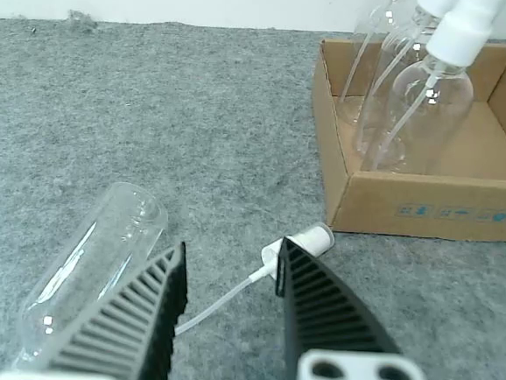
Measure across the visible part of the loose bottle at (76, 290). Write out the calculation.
Actual size ≈ 12.9 cm
Opposite edges: (22, 366), (148, 192)
Size in pixels = √((148 - 22)² + (366 - 192)²) = 215 px
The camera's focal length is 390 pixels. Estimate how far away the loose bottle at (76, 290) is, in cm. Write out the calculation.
Distance = focal length · actual size / size in pixels = 390 · 12.9 / 215 = 23.4 cm
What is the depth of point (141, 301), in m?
0.099
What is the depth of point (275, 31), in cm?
44.5
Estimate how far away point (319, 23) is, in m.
0.440
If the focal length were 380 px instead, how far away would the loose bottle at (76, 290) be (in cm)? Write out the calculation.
Distance = focal length · actual size / size in pixels = 380 · 12.9 / 215 = 22.8 cm
